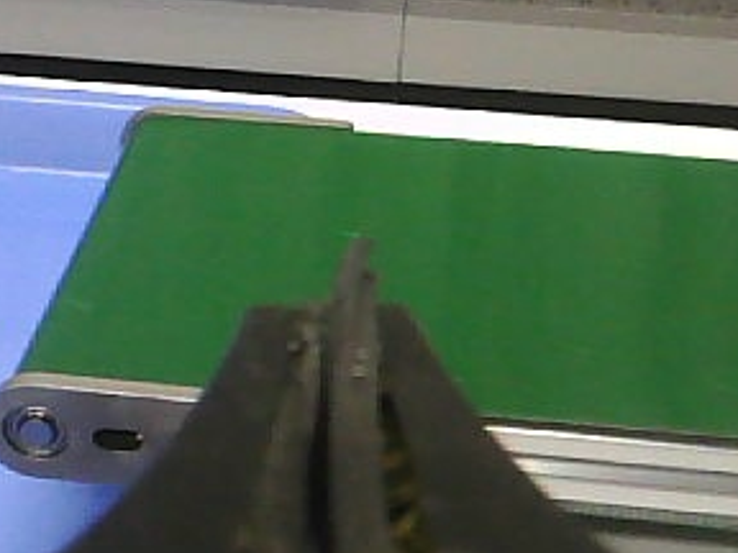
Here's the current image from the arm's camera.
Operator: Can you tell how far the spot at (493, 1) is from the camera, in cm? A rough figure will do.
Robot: Roughly 60 cm from the viewpoint.
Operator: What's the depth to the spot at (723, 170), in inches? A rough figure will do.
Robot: It's roughly 17 in from the lens.
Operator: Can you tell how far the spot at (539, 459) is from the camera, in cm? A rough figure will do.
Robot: It's about 31 cm away.
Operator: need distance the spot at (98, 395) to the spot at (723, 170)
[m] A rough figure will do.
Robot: It comes to 0.23 m.
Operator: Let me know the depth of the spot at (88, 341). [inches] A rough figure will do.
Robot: Maybe 13 in.
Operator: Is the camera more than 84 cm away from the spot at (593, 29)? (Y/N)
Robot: N.
